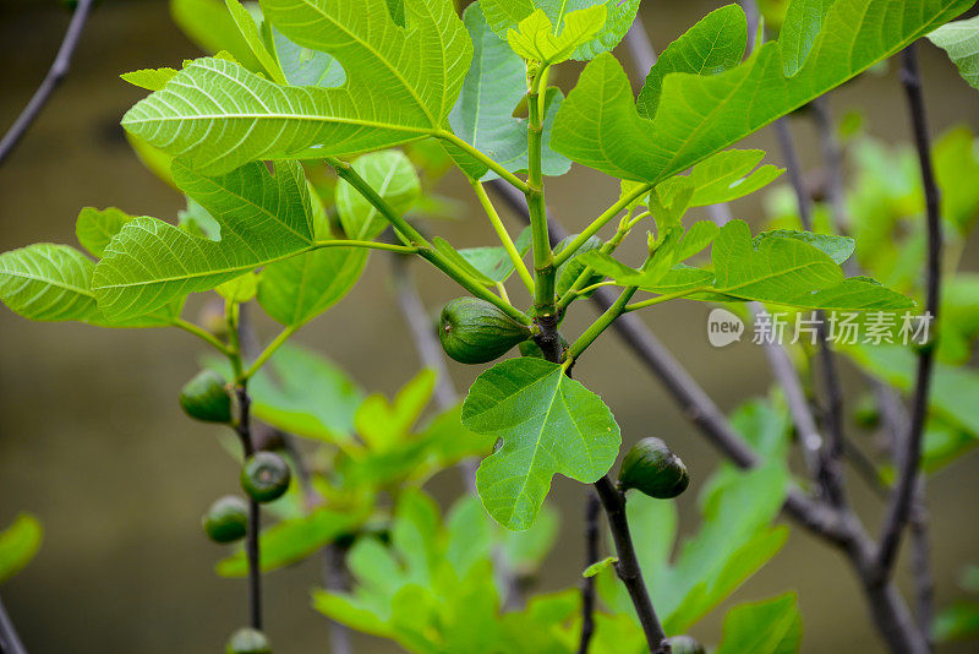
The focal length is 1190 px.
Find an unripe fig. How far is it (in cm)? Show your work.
Pixel: (477, 331)
Edges: (438, 325), (529, 337)
Size in the image = √((529 − 438)² + (337 − 325)²) = 92 px
Real size ≈ 2.8 cm
Distance from the camera = focal length × real size ÷ size in the image = 1190 × 2.8 ÷ 92 = 36.2 cm
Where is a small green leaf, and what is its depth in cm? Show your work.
Pixel: (204, 262)
Edges: (94, 292), (307, 189)
Size in the image = √((307 − 94)² + (292 − 189)²) = 237 px
Real size ≈ 7.1 cm
Distance from the camera = focal length × real size ÷ size in the image = 1190 × 7.1 ÷ 237 = 35.6 cm
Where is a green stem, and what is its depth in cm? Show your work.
Pixel: (537, 206)
Edges: (535, 76), (545, 314)
Size in the image = √((545 − 535)² + (314 − 76)²) = 238 px
Real size ≈ 7.2 cm
Distance from the camera = focal length × real size ÷ size in the image = 1190 × 7.2 ÷ 238 = 36.0 cm
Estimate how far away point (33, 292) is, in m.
0.390
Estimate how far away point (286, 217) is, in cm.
36.4
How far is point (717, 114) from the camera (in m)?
0.329
